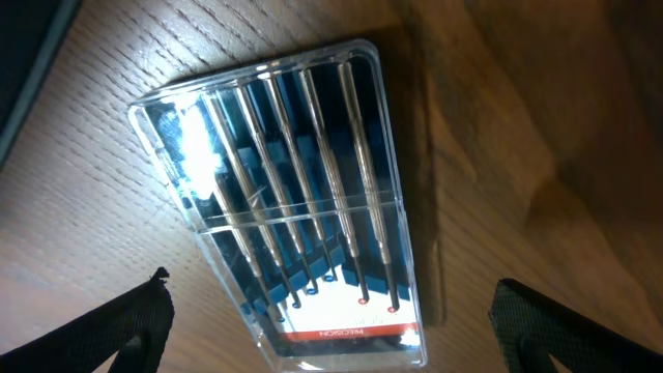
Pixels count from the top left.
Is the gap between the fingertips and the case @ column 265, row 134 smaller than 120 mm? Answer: Yes.
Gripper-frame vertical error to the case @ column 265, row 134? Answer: Up 42 mm.
